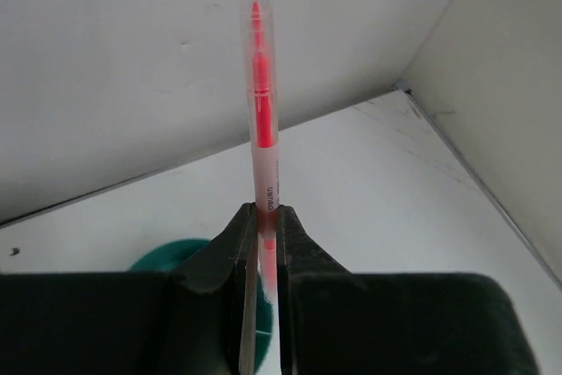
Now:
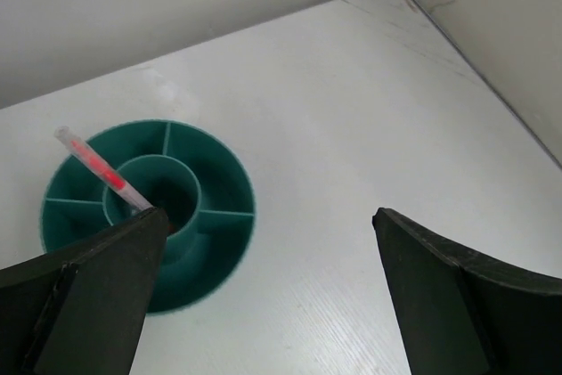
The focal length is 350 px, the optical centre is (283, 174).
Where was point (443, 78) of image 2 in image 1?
[443, 184]
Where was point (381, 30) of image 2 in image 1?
[388, 137]
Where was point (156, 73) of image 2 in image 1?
[187, 179]
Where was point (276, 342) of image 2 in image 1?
out of view
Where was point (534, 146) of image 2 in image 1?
[527, 252]
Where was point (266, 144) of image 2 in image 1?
hidden
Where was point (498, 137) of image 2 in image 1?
[492, 243]
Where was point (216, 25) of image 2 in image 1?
[242, 130]
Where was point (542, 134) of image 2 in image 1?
[535, 239]
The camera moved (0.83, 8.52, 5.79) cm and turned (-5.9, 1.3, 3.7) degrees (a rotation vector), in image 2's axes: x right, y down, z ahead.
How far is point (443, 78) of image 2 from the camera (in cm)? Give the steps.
Match in image 1: (443, 184)
Lens distortion: small
Corrected for the turn = (443, 184) rotated by (5.9, -1.3, -3.7) degrees = (433, 138)
Disparity in y = 138 - 78 = 60 px
Pixels from centre = 138 - 174 = -36 px
Depth = (focal length × move down - pixels from centre × move ahead) / disparity = (350 × 8.52 - (-36) × 5.79) / 60 = (2982 - (-208.44)) / 60 = 3190.44 / 60 = 53.2 cm
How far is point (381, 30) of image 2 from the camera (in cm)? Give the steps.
Match in image 1: (388, 137)
Lens distortion: small
Corrected for the turn = (388, 137) rotated by (5.9, -1.3, -3.7) degrees = (377, 94)
Disparity in y = 94 - 30 = 64 px
Pixels from centre = 94 - 174 = -80 px
Depth = (focal length × move down - pixels from centre × move ahead) / disparity = (350 × 8.52 - (-80) × 5.79) / 64 = (2982 - (-463.2)) / 64 = 3445.2 / 64 = 53.8 cm
